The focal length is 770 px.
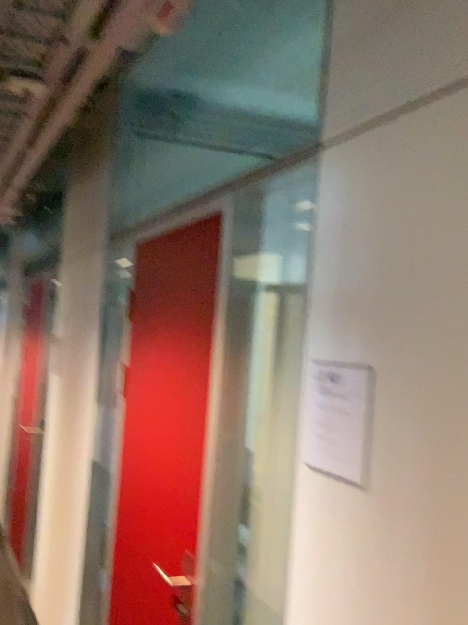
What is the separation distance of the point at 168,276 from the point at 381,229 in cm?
134

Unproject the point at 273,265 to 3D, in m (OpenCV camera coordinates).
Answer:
(0.10, -0.12, 2.03)

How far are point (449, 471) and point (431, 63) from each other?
26.7 inches

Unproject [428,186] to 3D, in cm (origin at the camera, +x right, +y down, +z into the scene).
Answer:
(32, -21, 129)

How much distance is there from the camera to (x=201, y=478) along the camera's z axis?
220 cm

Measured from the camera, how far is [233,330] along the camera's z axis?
213 cm

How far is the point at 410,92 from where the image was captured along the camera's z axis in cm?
138

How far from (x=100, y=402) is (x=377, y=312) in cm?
261

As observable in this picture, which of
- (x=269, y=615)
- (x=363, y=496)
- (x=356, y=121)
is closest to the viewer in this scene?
(x=363, y=496)

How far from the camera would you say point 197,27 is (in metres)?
3.32

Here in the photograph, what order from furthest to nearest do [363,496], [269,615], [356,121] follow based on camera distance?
[269,615] → [356,121] → [363,496]

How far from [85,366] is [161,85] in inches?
59.9

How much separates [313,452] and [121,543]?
5.91 ft

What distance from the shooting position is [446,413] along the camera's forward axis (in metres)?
1.18

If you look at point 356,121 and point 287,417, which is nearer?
point 356,121

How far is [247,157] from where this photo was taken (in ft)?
14.8

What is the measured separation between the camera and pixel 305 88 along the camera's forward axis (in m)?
3.93

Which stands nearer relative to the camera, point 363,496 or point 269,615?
point 363,496

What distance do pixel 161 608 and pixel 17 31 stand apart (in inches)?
72.1

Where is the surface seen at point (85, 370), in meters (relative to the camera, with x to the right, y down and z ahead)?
(-0.80, 0.31, 4.11)

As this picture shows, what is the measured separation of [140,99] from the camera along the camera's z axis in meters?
3.65

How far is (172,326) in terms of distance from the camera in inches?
102
